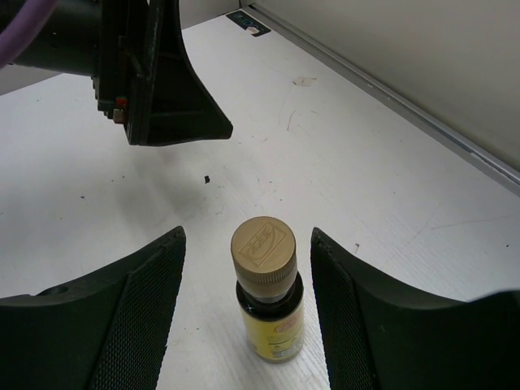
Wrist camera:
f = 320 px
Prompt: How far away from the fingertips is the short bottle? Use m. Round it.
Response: 0.03 m.

